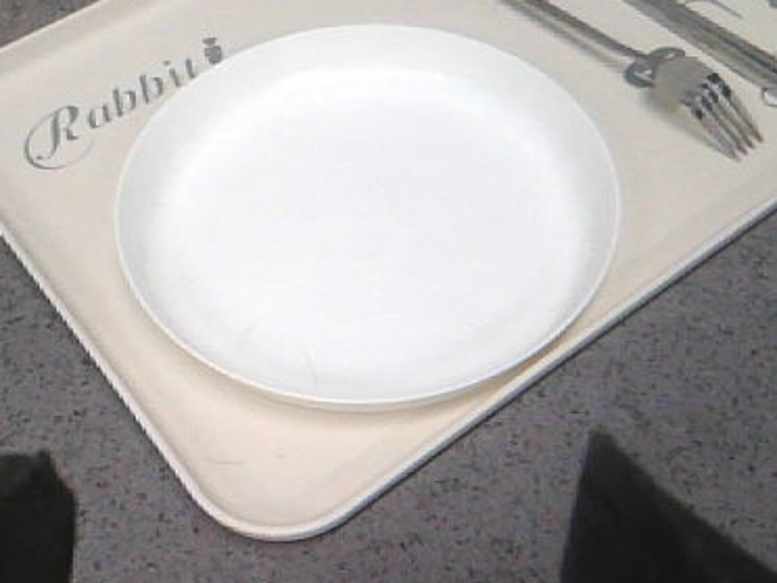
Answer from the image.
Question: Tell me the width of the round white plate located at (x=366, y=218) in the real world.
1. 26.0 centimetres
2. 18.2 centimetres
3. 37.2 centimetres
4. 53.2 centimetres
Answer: 2

